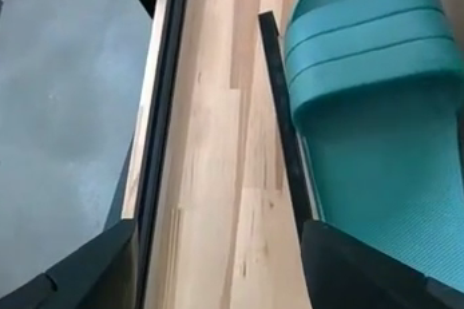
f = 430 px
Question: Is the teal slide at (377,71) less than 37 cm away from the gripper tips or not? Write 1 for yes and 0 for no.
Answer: 1

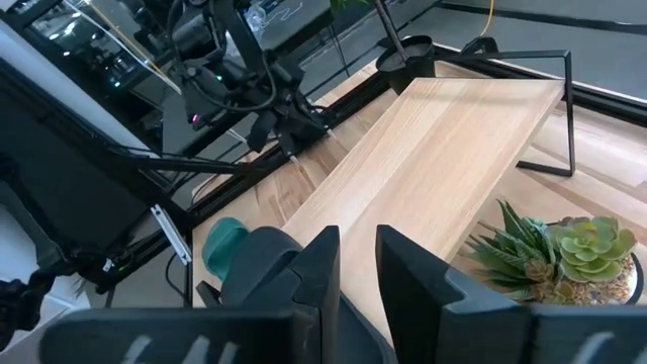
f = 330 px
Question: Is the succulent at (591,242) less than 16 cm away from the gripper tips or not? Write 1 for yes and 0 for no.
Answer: 0

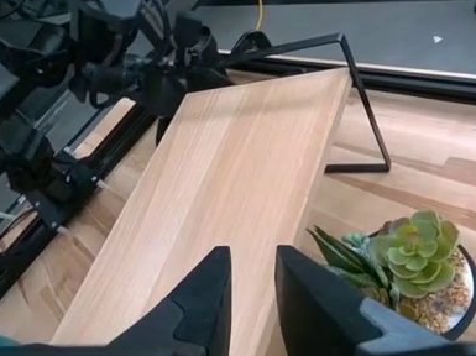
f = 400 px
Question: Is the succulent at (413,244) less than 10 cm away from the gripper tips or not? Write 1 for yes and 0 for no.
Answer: 0

